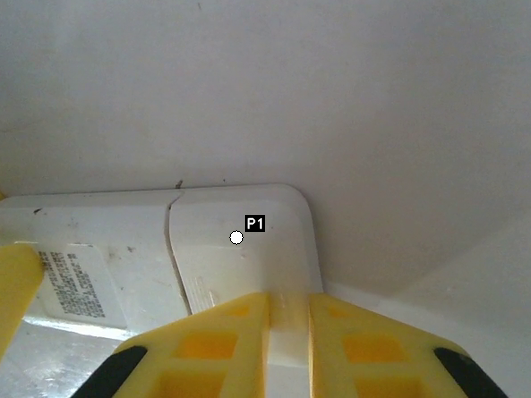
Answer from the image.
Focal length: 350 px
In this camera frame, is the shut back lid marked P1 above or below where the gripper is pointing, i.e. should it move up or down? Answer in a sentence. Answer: In the camera picture, the vertical way to aim at the shut back lid marked P1 is up.
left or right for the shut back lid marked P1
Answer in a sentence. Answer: Relative to the gripper, the shut back lid marked P1 is on the left.
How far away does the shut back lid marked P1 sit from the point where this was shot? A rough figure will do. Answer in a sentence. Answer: Looking through the camera, the shut back lid marked P1 is about 4 in away.
